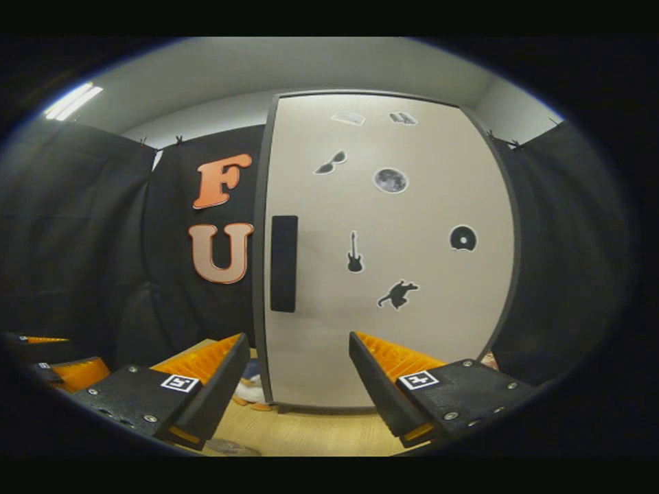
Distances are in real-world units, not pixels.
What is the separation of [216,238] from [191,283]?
317mm

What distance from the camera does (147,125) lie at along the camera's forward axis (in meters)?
1.448

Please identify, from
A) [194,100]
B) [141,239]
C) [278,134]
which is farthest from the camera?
[194,100]

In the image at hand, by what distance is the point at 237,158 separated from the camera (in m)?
0.939

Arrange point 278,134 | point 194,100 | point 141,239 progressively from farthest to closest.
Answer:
point 194,100 > point 141,239 > point 278,134

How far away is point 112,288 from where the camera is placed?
2.255ft

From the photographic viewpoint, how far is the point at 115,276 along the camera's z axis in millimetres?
696

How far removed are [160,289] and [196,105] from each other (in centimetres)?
226.2

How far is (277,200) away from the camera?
0.954ft

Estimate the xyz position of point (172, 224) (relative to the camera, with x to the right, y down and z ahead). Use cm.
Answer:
(-82.6, -14.4, 93.6)

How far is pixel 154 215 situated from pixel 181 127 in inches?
60.11

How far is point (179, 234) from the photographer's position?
3.094 feet

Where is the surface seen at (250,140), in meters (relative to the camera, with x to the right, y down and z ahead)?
(-0.389, -0.646, 0.967)

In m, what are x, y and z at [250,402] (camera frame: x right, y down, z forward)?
(-0.201, 0.505, 0.440)

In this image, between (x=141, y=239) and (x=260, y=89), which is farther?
(x=260, y=89)

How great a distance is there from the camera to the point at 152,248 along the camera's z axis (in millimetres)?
849

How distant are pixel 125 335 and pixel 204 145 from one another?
1.328 m

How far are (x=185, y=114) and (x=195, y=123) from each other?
0.329 m

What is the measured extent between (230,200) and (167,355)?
3.490ft

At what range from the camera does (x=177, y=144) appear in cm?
95.8

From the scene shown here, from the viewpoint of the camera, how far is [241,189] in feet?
3.065

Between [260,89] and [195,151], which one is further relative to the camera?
[260,89]

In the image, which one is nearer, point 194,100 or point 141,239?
point 141,239
